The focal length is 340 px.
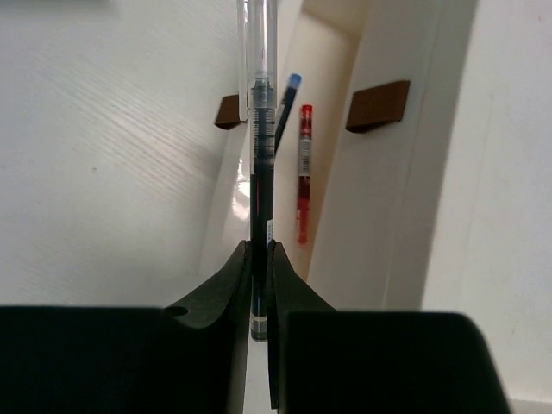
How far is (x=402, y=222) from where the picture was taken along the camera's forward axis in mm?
140

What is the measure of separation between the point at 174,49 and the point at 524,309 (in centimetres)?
34.1

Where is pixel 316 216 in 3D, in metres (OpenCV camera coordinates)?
(0.032, 0.004, 0.272)

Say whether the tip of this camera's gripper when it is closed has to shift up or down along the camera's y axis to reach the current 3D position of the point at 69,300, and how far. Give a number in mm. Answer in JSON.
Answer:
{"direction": "down", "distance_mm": 63}

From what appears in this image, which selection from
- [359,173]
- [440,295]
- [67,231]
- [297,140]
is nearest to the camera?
[440,295]

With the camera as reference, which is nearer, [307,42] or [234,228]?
[234,228]

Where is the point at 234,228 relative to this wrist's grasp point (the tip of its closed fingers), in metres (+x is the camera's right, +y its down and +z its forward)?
(-0.018, -0.007, 0.047)

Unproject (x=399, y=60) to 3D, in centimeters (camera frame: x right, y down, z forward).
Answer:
(6.2, -7.6, 16.8)

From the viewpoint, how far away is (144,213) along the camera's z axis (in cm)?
32.0

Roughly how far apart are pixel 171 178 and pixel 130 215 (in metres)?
0.051

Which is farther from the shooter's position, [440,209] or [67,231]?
[67,231]

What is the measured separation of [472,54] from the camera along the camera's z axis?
126mm

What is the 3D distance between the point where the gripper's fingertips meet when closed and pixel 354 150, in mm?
82

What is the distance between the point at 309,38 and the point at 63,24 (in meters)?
0.218

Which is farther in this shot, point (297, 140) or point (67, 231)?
point (67, 231)

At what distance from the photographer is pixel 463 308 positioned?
13.6 cm

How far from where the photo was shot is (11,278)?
0.936ft

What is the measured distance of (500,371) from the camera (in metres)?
0.142

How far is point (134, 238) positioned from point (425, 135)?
0.888ft

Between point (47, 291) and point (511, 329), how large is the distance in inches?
13.35

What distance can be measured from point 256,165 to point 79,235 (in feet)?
0.788

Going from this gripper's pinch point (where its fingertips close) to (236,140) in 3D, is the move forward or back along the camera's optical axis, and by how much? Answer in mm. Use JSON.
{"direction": "forward", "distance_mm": 64}

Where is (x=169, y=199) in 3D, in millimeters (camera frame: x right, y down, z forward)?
(-103, -12, 327)

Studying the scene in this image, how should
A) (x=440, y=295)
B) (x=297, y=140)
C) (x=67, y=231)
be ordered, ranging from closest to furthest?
(x=440, y=295), (x=297, y=140), (x=67, y=231)

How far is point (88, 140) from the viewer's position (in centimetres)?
30.4

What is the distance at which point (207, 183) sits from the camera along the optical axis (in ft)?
1.110

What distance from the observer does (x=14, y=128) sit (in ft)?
0.937
